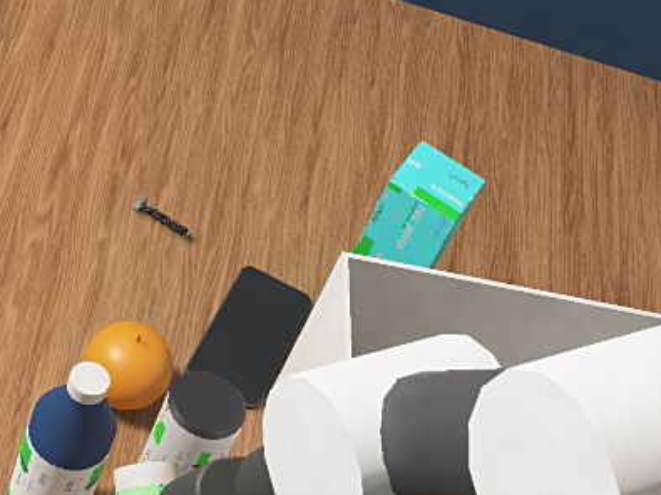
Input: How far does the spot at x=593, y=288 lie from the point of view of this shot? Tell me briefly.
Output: 1.70m from the camera.
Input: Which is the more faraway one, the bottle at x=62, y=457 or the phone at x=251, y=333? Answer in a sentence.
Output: The phone is further away.
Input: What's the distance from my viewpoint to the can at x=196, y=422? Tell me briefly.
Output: Close to 1.28m.
